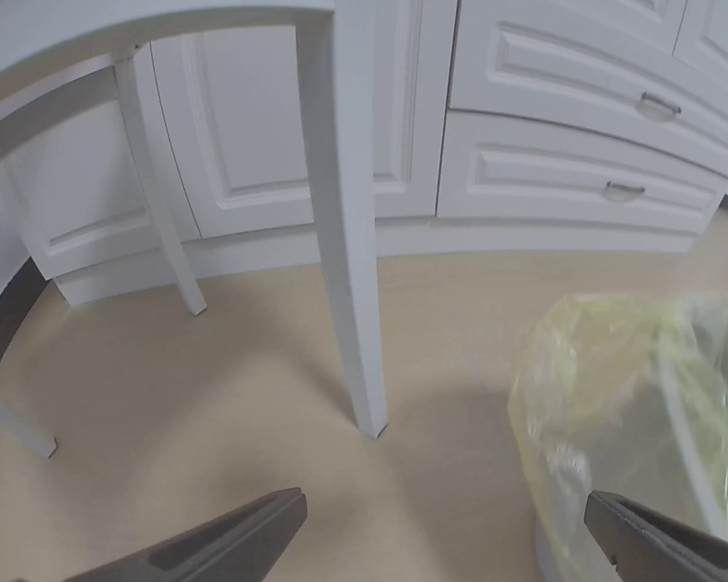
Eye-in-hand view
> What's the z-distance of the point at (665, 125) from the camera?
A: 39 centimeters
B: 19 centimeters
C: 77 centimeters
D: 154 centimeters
A
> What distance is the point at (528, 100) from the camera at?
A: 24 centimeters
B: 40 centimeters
B
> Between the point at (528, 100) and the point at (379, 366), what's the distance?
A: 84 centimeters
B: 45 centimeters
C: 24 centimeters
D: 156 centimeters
B
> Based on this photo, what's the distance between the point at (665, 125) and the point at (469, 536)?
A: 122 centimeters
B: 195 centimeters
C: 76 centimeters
C
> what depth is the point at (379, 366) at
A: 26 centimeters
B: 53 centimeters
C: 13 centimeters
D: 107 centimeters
A
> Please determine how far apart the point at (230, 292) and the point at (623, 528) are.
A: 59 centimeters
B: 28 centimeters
A
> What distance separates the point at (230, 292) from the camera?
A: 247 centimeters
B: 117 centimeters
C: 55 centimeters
C
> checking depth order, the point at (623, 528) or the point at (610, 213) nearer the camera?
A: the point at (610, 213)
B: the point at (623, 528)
B
